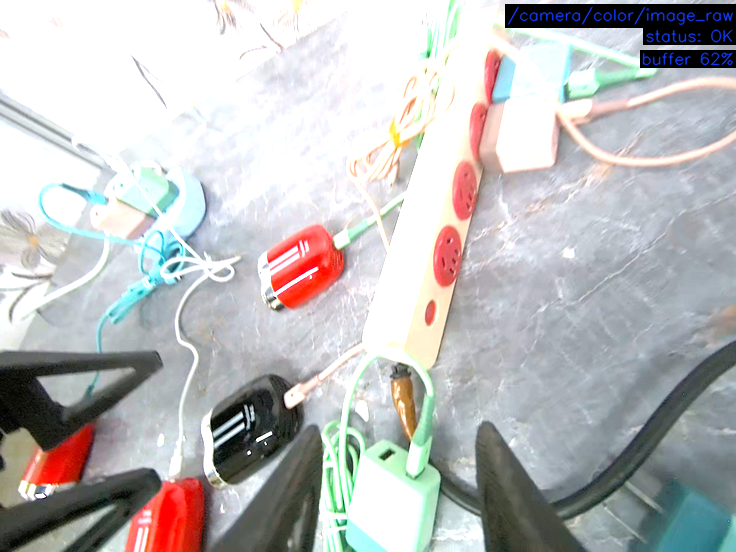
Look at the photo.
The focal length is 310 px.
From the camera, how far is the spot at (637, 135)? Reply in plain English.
From the viewpoint of this photo, the spot at (637, 135) is 0.180 m away.

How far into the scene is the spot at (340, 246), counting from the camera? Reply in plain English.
The distance between the lens and the spot at (340, 246) is 0.257 m.

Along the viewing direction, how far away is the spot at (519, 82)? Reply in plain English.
The spot at (519, 82) sits 0.209 m from the camera.

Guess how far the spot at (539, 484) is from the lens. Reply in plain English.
From the viewpoint of this photo, the spot at (539, 484) is 0.152 m away.

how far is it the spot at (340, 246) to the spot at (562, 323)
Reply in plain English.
Straight-line distance, the spot at (340, 246) to the spot at (562, 323): 0.167 m.

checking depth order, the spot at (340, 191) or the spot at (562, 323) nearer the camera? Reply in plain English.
Looking at the spot at (340, 191) and the spot at (562, 323), the camera sits closer to the spot at (562, 323).

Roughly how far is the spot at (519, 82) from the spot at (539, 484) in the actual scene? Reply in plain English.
The segment joining the spot at (519, 82) and the spot at (539, 484) has a length of 0.234 m.

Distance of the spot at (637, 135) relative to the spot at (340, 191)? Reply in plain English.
The estimated distance from the spot at (637, 135) to the spot at (340, 191) is 0.231 m.

